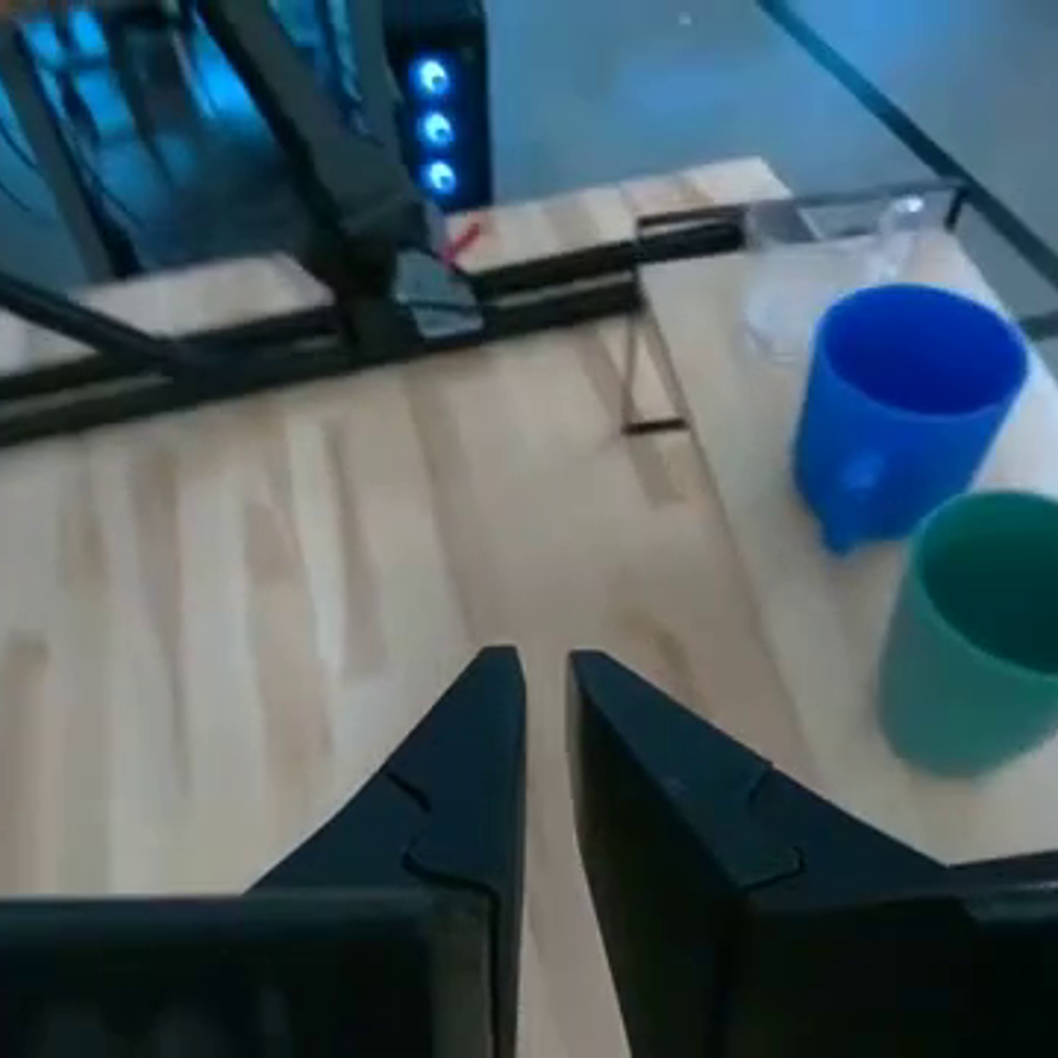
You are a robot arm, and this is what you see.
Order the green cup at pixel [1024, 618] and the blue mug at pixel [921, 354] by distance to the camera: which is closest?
The green cup.
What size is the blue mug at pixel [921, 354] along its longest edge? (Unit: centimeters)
Approximately 11.4 centimeters.
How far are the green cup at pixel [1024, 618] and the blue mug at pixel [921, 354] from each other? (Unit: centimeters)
Approximately 13.9 centimeters.
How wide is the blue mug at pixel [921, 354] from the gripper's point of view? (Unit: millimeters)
Approximately 75 millimeters.
